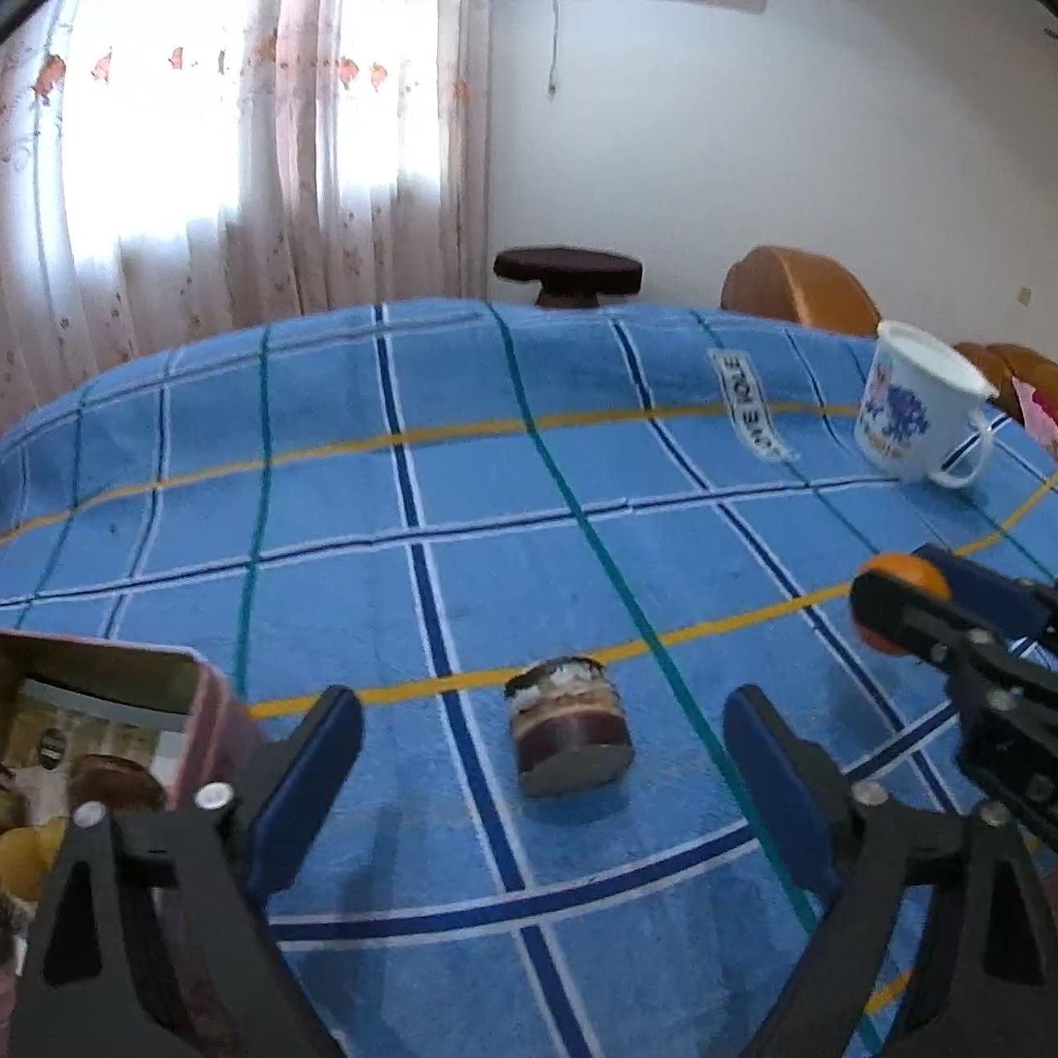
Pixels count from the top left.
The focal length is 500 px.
Input: How far does the camera sit from the white mug at (924, 391)? In inches, please. Roughly is fine. Digits only.
Output: 10
Input: How far does the camera sit from the brown round cake-like snack at (571, 740)? In inches, please. Roughly is fine. Digits only.
Output: 5
Input: What's the length of the vector from the brown round cake-like snack at (571, 740) to the white mug at (924, 391)? In inches, please. Roughly is fine. Digits only.
Output: 12
Input: Does the brown round cake-like snack at (571, 740) surpass 2 inches in width?
Output: no
